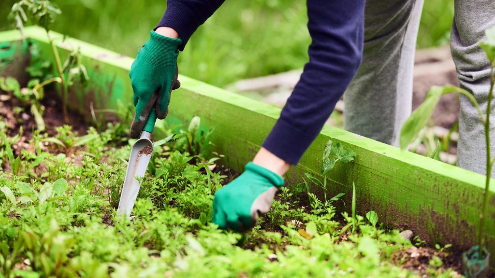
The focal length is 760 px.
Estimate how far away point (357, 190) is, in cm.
140.9
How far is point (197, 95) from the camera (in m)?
1.669
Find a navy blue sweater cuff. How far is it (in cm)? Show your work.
Pixel: (288, 141)
Edges: (263, 142), (312, 141)
Size in pixels = √((312 − 263)² + (142 − 141)²) = 49 px
True size ≈ 8.0 cm
Depth = focal length × true size ÷ size in pixels = 760 × 8.0 ÷ 49 = 124.1 cm
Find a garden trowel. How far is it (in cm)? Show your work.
Pixel: (138, 165)
Edges: (123, 213), (154, 108)
Size in pixels = √((154 − 123)² + (213 − 108)²) = 109 px
True size ≈ 20.6 cm
Depth = focal length × true size ÷ size in pixels = 760 × 20.6 ÷ 109 = 143.6 cm
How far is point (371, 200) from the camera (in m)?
1.396
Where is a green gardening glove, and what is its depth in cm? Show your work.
Pixel: (153, 78)
Edges: (137, 137), (163, 35)
Size in pixels = √((163 − 137)² + (137 − 35)²) = 105 px
True size ≈ 20.3 cm
Depth = focal length × true size ÷ size in pixels = 760 × 20.3 ÷ 105 = 146.9 cm
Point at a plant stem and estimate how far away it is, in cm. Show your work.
Pixel: (61, 76)
Edges: (47, 30), (67, 122)
Size in pixels = √((67 − 47)² + (122 − 30)²) = 94 px
True size ≈ 23.2 cm
Depth = focal length × true size ÷ size in pixels = 760 × 23.2 ÷ 94 = 187.6 cm
